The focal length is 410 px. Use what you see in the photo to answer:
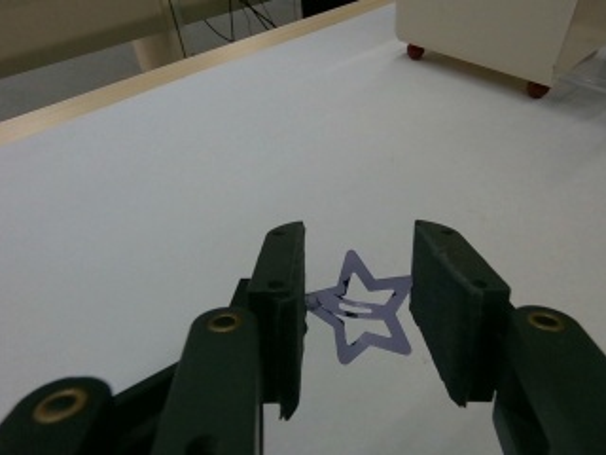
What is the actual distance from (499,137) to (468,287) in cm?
27.3

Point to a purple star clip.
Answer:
[362,308]

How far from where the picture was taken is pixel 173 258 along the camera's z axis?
247mm

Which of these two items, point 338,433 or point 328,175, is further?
point 328,175

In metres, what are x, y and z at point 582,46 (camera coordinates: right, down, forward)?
(0.211, -0.137, 0.296)

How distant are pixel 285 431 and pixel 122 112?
33.4cm

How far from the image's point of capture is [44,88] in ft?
6.598

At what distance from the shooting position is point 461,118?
32.8cm

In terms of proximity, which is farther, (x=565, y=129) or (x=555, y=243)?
(x=565, y=129)

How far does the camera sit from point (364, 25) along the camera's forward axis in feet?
1.620

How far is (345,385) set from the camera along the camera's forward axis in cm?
18.1

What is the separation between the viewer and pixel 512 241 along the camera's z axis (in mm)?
230

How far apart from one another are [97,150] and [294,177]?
0.565ft

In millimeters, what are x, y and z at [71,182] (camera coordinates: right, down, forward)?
(-173, -33, 315)

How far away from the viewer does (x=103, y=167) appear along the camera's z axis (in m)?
0.325

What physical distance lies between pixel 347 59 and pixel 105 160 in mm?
255

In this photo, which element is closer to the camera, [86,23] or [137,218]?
[137,218]

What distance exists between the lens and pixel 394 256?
23.1cm
